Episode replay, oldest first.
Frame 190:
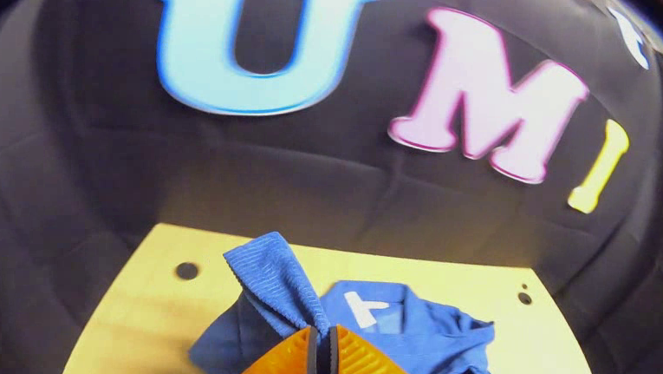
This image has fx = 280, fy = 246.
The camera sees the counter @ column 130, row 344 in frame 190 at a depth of 30.5 cm.
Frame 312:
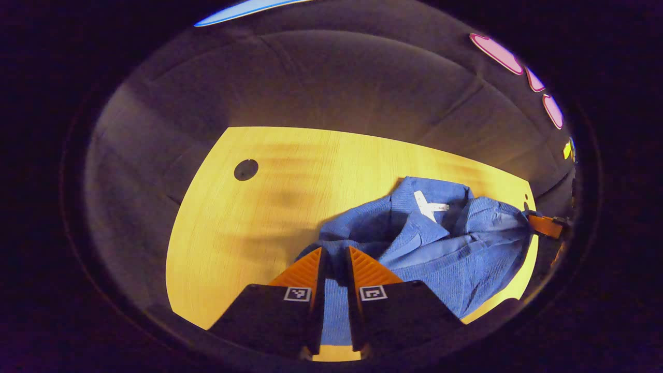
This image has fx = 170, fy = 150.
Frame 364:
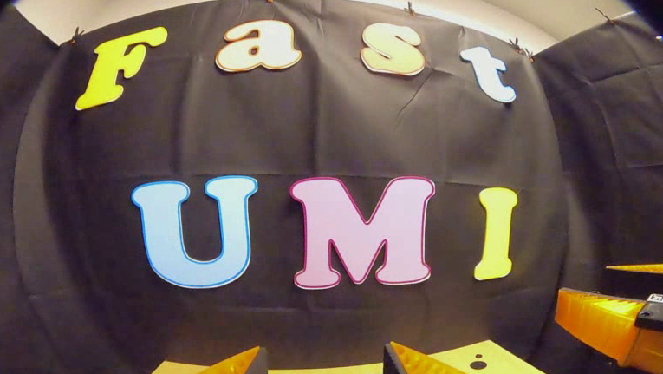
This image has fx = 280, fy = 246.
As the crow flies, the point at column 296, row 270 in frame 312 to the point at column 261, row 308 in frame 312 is 4.8 cm.
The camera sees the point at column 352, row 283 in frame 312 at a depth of 8.9 cm.
